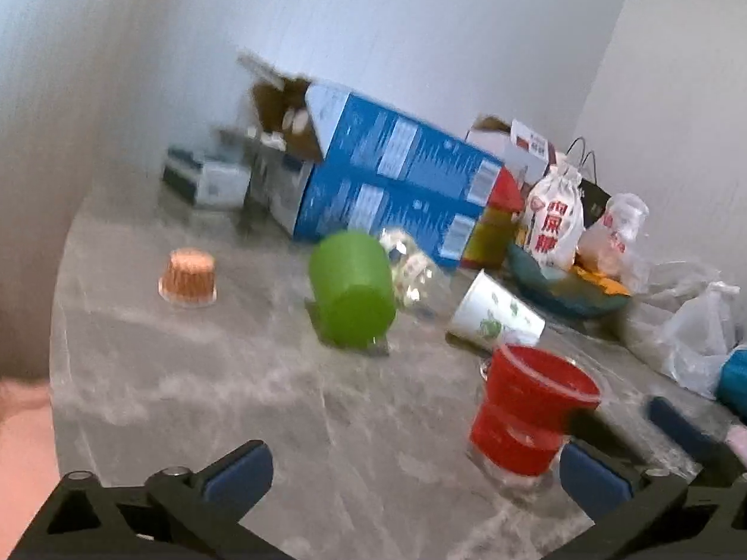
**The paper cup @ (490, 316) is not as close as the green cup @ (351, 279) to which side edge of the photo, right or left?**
left

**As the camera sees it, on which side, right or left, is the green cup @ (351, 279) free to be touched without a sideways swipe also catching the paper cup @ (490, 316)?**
left

